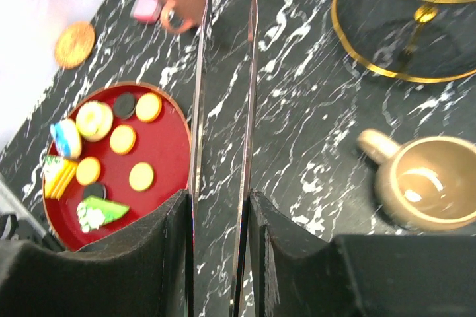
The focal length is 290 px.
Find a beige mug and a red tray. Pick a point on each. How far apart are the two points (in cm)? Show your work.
Beige mug: pixel (437, 179), depth ≈ 33.1 cm
Red tray: pixel (160, 148), depth ≈ 47.9 cm
Gap in the image plane ≈ 36.1 cm
Depth gap = 47.9 - 33.1 = 14.8 cm
Total distance = √(gap in the image plane² + depth gap²) = √(36.1² + 14.8²) = 39.0 cm
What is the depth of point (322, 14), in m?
0.445
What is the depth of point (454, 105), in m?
0.360
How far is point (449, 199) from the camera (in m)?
0.302
